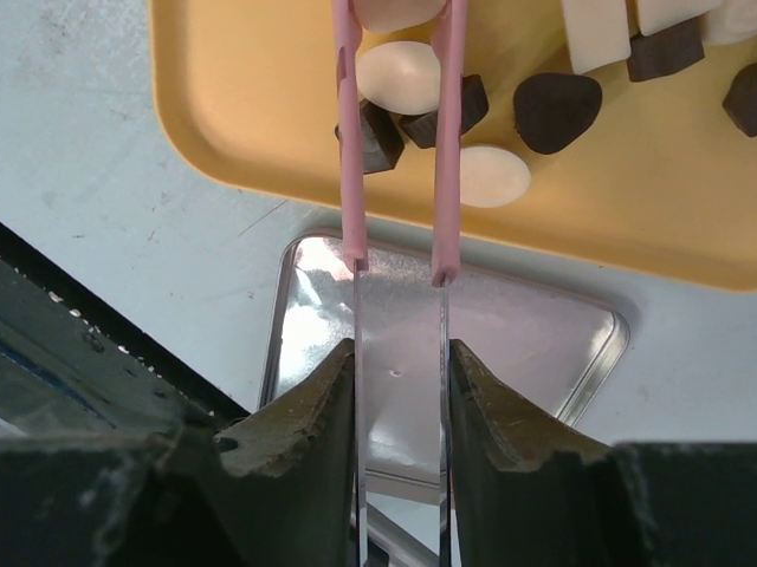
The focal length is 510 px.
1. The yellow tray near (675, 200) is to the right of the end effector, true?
Yes.
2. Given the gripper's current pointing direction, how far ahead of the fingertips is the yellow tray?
Around 97 millimetres.
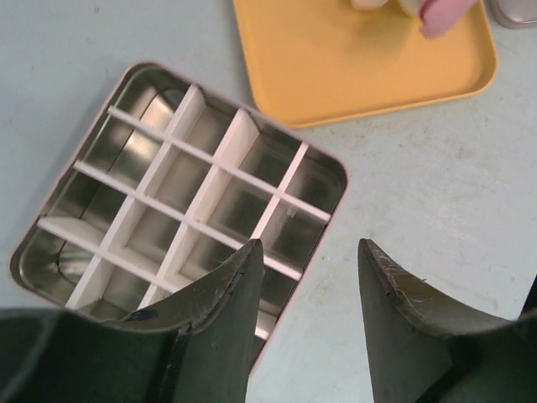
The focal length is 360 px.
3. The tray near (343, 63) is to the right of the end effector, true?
Yes.
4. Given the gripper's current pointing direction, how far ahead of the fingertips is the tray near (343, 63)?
Around 221 millimetres.
